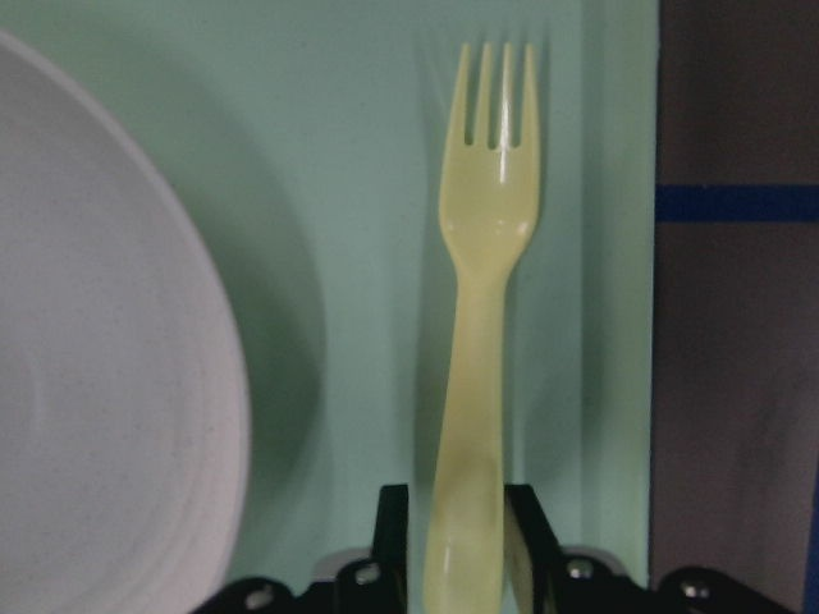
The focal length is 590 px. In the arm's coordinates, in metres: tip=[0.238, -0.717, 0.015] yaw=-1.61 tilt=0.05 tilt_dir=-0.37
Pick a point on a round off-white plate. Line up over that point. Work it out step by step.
Round off-white plate: pixel (123, 393)
Spot straight below the gripper: (456, 522)
Gap right in the picture: about -0.088 m
Gap up in the picture: about 0.038 m
Picture right, in the arm's axes = (cos(yaw), sin(yaw)) = (cos(-1.61), sin(-1.61)) = (-0.039, -0.999)
Picture up, in the arm's axes = (-sin(yaw), cos(yaw)) = (0.999, -0.039)
Move = gap right * picture right + gap up * picture up = -0.088 * (-0.039, -0.999) + 0.038 * (0.999, -0.039) = (0.041, 0.086) m
New position = tip + move = (0.238, -0.717) + (0.041, 0.086) = (0.279, -0.631) m
Distance to move = sqrt(0.041^2 + 0.086^2) = 0.095 m
Lined up already (within 0.02 m)? 0.095 >= 0.02, so no
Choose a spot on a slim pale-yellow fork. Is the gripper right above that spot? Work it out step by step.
Slim pale-yellow fork: pixel (490, 182)
Spot straight below the gripper: (456, 522)
Gap right in the picture: about 0.010 m
Gap up in the picture: about 0.090 m
Picture right, in the arm's axes = (cos(yaw), sin(yaw)) = (cos(-1.61), sin(-1.61)) = (-0.039, -0.999)
Picture up, in the arm's axes = (-sin(yaw), cos(yaw)) = (0.999, -0.039)
Move = gap right * picture right + gap up * picture up = 0.010 * (-0.039, -0.999) + 0.090 * (0.999, -0.039) = (0.090, -0.013) m
New position = tip + move = (0.238, -0.717) + (0.090, -0.013) = (0.328, -0.730) m
Distance to move = sqrt(0.090^2 + (-0.013)^2) = 0.091 m
Lined up (within 0.02 m)? 0.091 >= 0.02, so no
